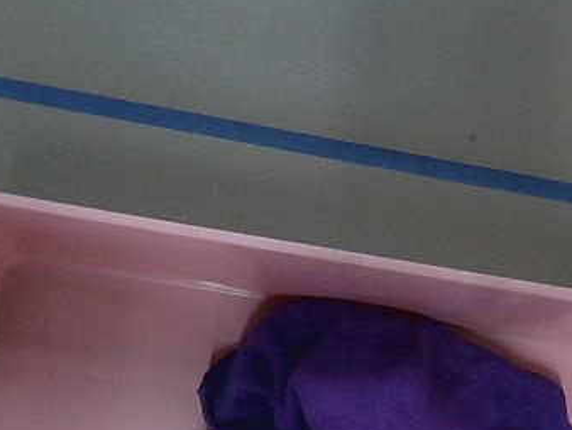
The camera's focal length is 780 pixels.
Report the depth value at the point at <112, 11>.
15.9 inches
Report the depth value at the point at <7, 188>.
15.1 inches
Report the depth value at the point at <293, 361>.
13.5 inches
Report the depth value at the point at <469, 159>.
15.5 inches
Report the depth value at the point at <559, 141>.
15.6 inches
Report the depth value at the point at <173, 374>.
14.3 inches
